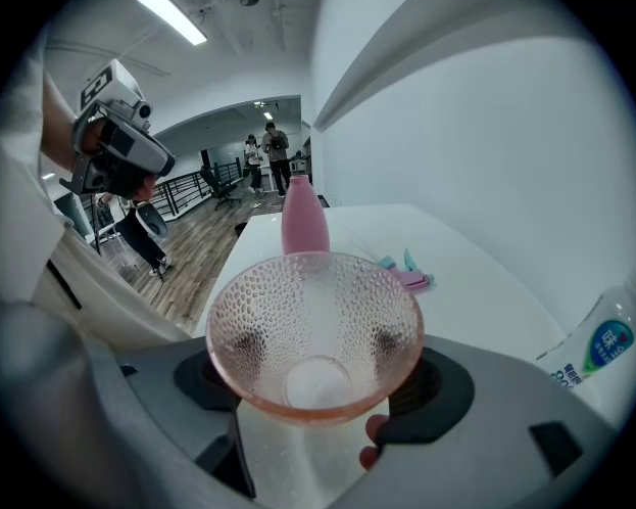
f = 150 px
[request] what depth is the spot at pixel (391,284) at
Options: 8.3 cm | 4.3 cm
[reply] 8.3 cm
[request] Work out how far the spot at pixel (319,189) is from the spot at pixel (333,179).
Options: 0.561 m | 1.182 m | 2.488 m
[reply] 1.182 m
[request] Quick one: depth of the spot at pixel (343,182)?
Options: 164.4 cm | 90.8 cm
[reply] 164.4 cm
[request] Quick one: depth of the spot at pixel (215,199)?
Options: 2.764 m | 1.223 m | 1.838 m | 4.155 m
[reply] 4.155 m
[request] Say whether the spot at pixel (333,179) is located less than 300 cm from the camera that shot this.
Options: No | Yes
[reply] Yes
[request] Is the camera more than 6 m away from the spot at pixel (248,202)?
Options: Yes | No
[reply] No
